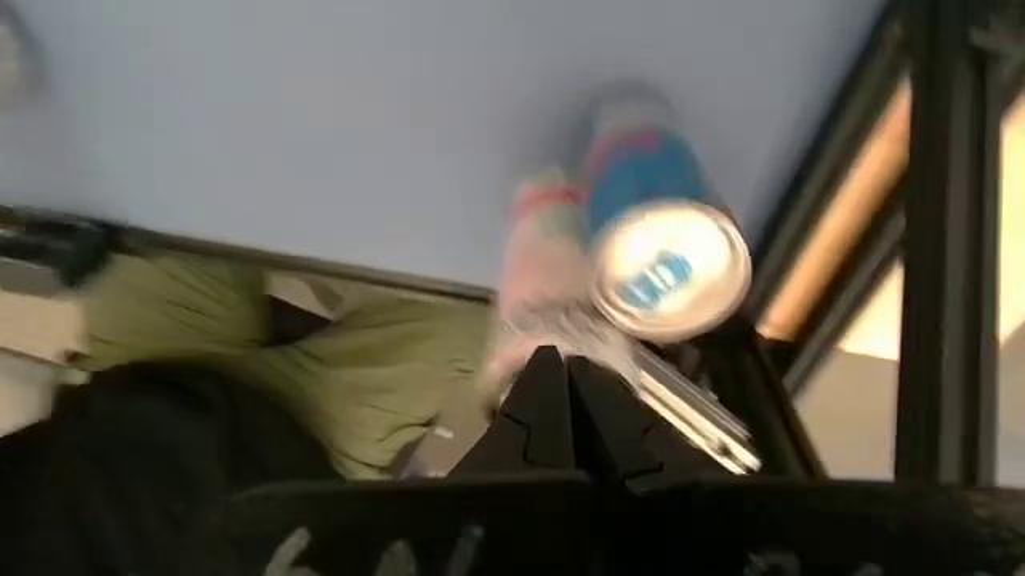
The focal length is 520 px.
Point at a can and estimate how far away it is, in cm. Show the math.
Pixel: (670, 255)
Opposite edges: (590, 247), (706, 184)
Size in pixels = √((706 − 590)² + (247 − 184)²) = 132 px
Physical size ≈ 4.2 cm
Distance from the camera = focal length × physical size ÷ size in pixels = 520 × 4.2 ÷ 132 = 16.5 cm
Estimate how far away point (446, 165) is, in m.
0.299
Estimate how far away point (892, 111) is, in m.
0.247
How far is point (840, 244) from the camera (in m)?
0.294
